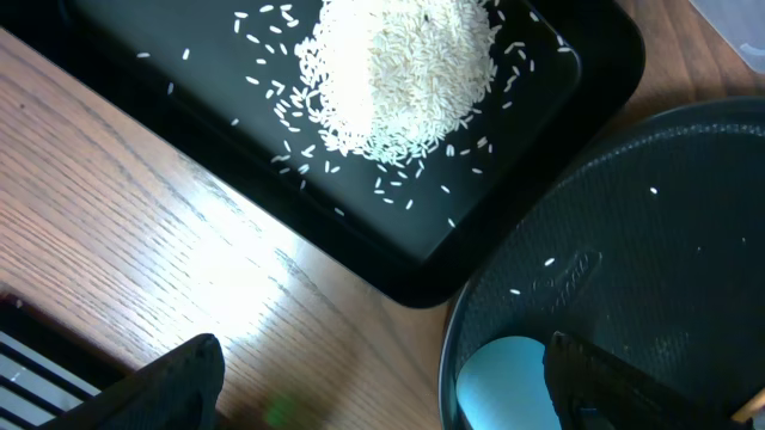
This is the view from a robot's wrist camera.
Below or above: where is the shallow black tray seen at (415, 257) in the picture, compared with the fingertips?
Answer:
above
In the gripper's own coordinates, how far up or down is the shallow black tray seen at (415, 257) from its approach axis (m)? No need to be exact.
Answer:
0.06 m down
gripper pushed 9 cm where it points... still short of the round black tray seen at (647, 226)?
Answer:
yep
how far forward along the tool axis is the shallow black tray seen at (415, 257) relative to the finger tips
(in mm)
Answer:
144 mm
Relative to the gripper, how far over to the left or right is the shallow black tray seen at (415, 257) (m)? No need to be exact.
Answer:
0.02 m to the right
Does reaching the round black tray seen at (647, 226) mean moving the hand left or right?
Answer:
right
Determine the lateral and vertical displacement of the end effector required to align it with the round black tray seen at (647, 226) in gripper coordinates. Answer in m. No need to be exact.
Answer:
0.18 m to the right and 0.05 m down
